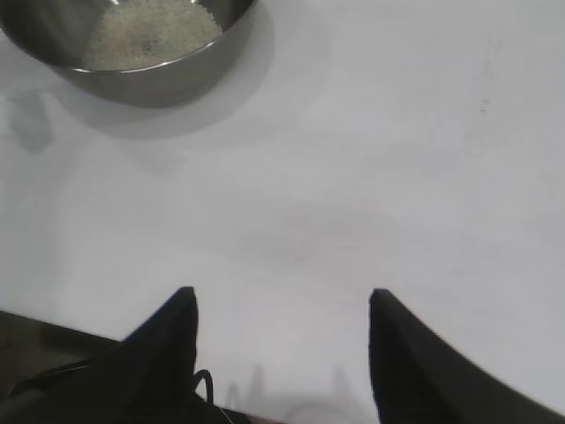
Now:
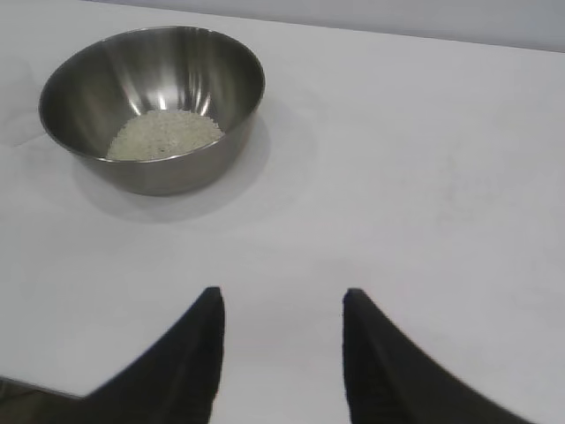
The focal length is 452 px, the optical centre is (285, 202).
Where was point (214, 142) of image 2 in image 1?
[208, 45]
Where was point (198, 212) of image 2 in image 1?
[193, 126]
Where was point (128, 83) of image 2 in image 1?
out of view
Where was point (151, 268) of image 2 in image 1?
[144, 193]
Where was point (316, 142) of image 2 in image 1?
[329, 38]
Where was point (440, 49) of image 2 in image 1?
out of view
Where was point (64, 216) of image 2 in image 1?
[42, 130]
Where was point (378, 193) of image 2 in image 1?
[400, 103]
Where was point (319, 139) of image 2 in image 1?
[333, 33]
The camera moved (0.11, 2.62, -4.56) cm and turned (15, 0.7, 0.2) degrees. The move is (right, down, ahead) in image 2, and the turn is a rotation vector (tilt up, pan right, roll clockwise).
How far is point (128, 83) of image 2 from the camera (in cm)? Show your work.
Match in image 1: out of view, so can't triangulate
Depth by eye: about 46.1 cm
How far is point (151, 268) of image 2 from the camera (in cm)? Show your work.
Match in image 1: (144, 193)
Lens distortion: small
Corrected for the turn = (144, 193) rotated by (-15, -0.7, -0.2) degrees = (134, 314)
Parallax in y = 314 - 268 = 46 px
Pixels from centre = 314 - 202 = 112 px
Depth = (focal length * move down - pixels from centre * move ahead) / parallax = (452 * 2.62 - 112 * (-4.56)) / 46 = (1184.24 - (-510.72)) / 46 = 1694.96 / 46 = 36.8 cm
